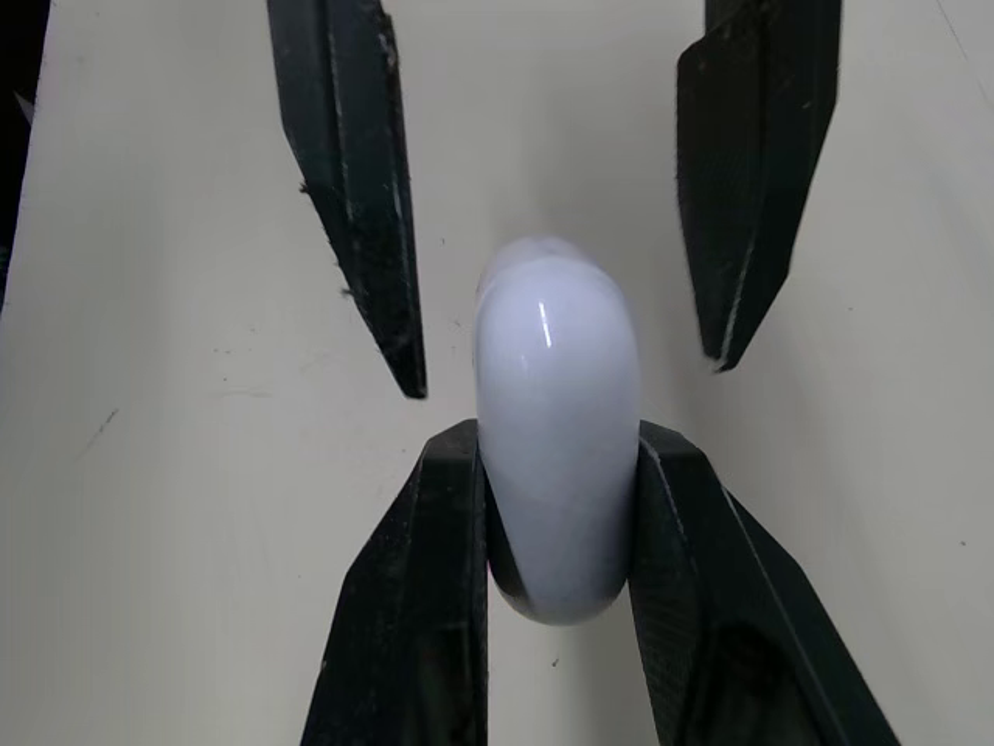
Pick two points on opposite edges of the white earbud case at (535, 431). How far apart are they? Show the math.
Real size ≈ 2.0 cm
Edge pixels: (479, 434), (639, 426)
Size in pixels = √((639 − 479)² + (434 − 426)²) = 160 px
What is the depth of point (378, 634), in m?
0.060
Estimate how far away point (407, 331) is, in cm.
7.7
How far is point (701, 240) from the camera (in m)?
0.091
